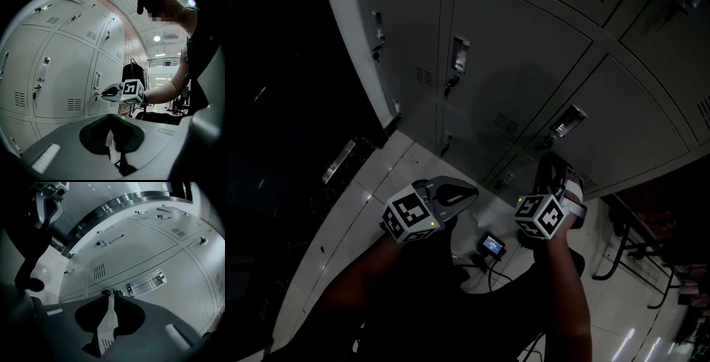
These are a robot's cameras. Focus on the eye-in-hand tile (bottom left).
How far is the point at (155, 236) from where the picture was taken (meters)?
I'd say 0.18 m.

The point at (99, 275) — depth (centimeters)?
Somewhere near 22 cm.

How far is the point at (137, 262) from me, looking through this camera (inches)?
Maybe 7 in.

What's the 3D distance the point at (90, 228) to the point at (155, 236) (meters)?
Somewhere around 0.63 m.

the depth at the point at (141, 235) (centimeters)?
It's 22 cm away.

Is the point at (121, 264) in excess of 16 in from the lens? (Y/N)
N

